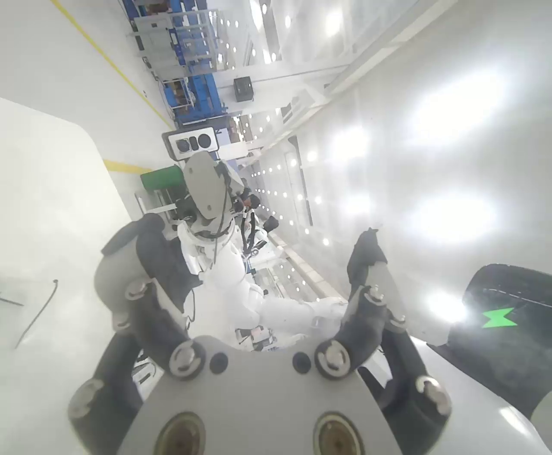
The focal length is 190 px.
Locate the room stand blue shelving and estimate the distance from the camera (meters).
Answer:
(189, 85), 5.167 meters

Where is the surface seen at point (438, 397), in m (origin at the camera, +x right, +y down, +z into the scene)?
(0.057, 0.056, 0.063)

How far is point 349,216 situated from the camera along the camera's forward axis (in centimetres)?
522.9

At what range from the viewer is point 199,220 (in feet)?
0.708

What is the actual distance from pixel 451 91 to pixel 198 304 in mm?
5067

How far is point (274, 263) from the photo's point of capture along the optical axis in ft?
23.208

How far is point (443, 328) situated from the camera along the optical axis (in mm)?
3649

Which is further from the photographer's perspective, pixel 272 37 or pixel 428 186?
pixel 272 37

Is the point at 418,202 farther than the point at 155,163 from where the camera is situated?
Yes

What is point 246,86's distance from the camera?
5455 mm

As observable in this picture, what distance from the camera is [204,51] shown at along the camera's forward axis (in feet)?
14.460

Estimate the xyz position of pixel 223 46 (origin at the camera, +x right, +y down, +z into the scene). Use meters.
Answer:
(-1.120, -4.793, 5.139)

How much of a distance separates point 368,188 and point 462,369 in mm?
4790

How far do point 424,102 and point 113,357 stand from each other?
4623 millimetres

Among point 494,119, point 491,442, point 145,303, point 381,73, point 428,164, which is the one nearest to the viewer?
point 145,303

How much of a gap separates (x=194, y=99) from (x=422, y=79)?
5.180 metres

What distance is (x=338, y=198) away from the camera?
545.4 cm

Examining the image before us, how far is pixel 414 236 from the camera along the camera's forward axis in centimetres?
380.6
